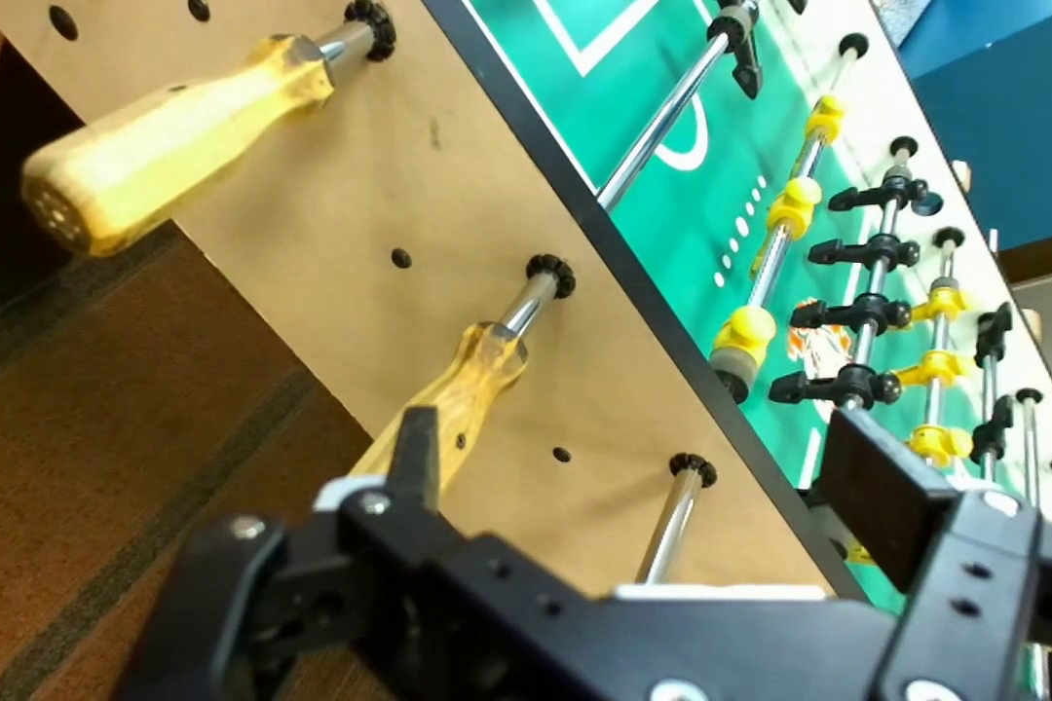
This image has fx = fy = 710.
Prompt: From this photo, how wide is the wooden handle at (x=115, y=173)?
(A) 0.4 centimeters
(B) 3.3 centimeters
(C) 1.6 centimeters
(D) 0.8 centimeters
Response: B

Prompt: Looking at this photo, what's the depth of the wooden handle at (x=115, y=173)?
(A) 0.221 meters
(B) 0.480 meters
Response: A

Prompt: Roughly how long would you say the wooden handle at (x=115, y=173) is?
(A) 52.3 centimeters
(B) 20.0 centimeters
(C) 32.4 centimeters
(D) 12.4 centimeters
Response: D

